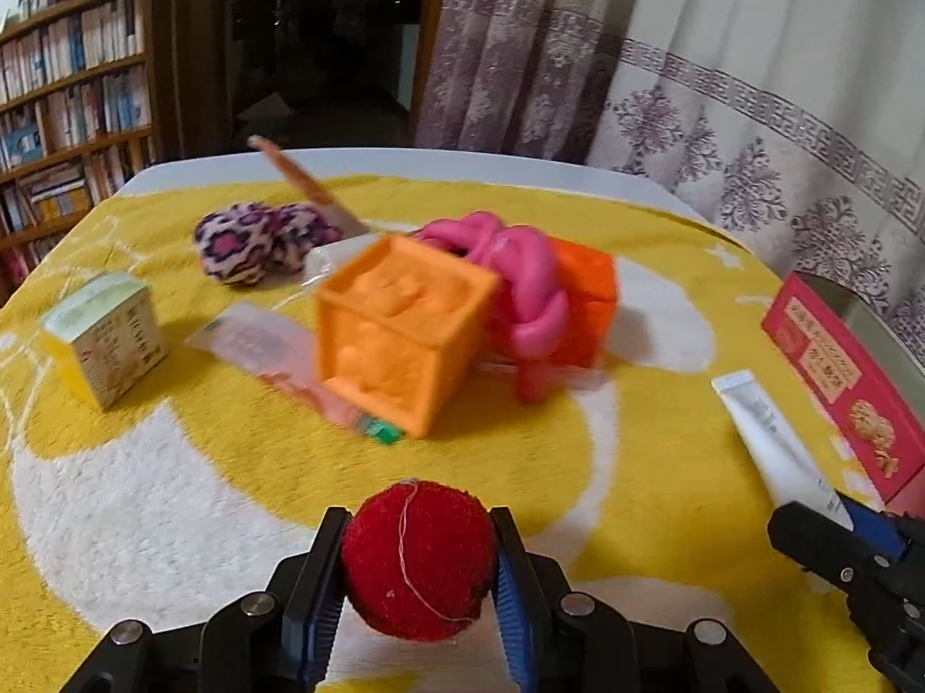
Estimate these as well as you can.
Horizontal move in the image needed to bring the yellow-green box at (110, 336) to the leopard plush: right.
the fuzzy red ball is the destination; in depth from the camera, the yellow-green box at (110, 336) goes closer
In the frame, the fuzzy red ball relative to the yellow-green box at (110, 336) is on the right.
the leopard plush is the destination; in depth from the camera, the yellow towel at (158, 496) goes farther
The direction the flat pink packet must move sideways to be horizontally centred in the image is right.
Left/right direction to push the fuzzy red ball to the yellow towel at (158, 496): left.
